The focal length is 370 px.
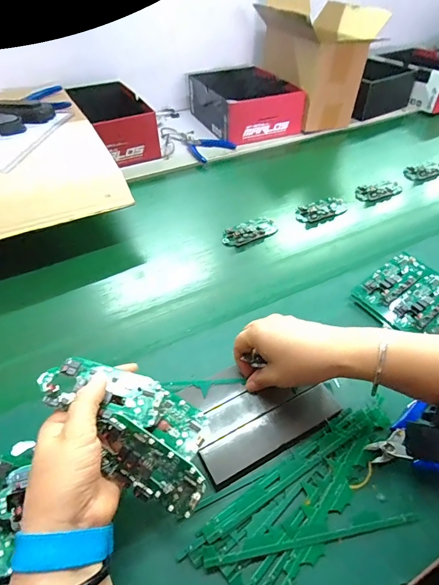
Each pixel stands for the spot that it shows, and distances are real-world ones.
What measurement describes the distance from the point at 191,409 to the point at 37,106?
621 mm

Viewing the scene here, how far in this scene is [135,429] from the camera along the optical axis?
0.273m

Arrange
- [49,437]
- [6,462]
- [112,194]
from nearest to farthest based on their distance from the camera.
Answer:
[49,437], [6,462], [112,194]

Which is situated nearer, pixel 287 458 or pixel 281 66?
pixel 287 458

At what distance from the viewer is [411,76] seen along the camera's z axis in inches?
36.34

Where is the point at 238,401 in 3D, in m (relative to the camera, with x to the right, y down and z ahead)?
(0.020, 0.114, 0.378)

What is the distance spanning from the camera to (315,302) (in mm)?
495

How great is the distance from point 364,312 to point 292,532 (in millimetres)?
274

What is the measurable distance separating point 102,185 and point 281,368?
398 mm

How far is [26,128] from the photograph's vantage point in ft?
2.071

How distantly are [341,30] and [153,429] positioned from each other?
925 mm

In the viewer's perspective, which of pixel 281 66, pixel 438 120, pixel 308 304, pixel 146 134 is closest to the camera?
pixel 308 304

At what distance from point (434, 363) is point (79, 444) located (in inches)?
10.52

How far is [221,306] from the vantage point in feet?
1.603

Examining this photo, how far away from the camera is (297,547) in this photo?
11.57 inches

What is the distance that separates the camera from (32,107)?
25.51 inches

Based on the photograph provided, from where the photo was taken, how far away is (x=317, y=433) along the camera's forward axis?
35.7 cm

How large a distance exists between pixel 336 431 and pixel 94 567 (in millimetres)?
237

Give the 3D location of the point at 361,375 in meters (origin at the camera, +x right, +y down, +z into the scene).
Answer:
(0.117, 0.068, 0.297)

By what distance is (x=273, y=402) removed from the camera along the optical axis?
0.376 metres

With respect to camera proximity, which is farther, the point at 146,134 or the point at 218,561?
the point at 146,134

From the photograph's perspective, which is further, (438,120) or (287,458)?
(438,120)

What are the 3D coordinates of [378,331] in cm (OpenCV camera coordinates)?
(13.7, 3.4, 31.3)
